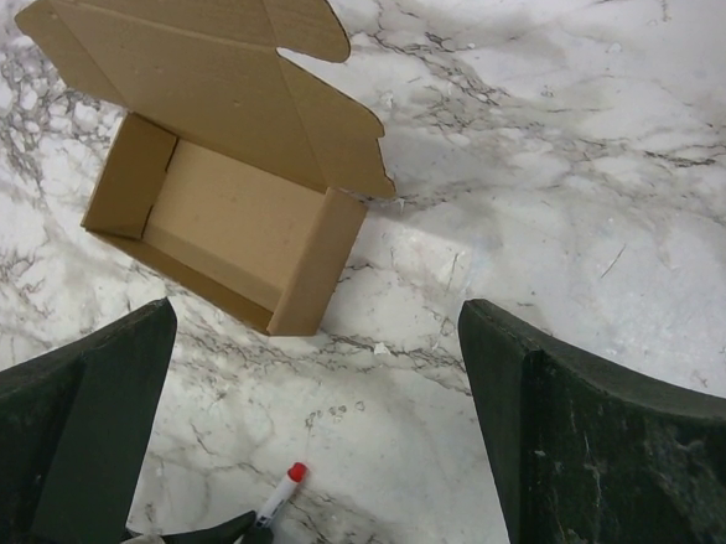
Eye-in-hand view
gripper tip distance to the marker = 0.195 m
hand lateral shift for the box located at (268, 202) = left 0.040 m
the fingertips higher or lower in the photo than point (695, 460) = higher
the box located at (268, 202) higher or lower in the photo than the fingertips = higher
